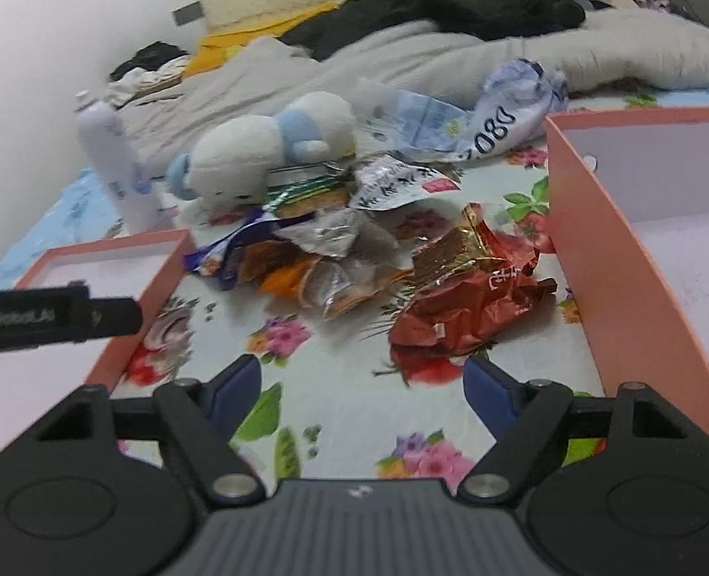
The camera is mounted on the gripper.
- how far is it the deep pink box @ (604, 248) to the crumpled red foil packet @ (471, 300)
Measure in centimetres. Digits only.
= 11
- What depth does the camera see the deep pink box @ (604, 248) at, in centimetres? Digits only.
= 22
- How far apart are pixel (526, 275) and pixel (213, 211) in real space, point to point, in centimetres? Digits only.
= 42
